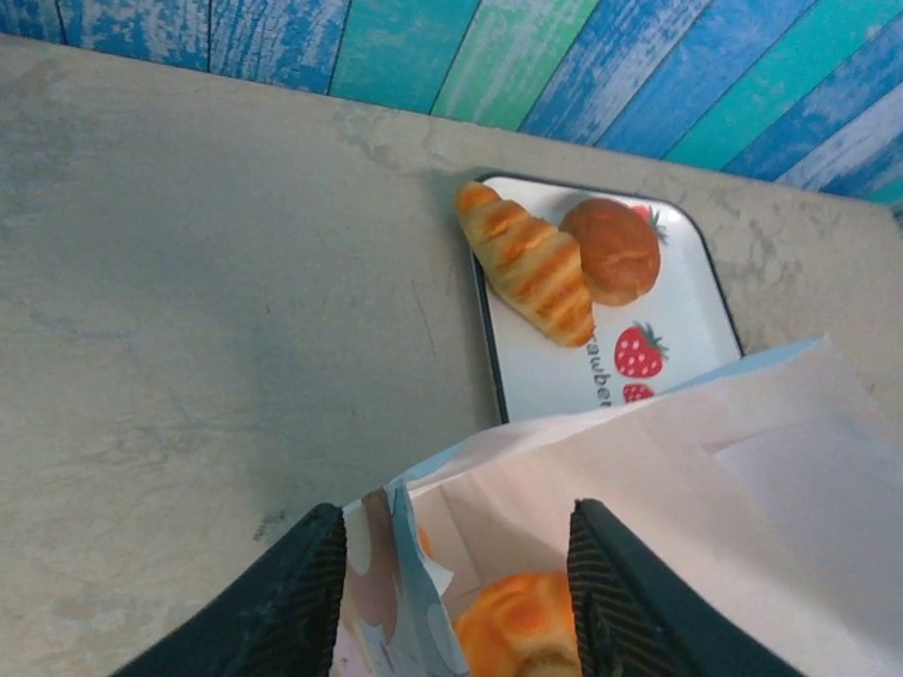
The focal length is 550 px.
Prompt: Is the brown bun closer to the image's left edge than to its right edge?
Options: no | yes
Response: no

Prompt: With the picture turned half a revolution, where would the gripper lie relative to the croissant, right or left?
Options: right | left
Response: right

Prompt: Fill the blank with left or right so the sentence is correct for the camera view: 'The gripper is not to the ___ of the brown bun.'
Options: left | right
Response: right

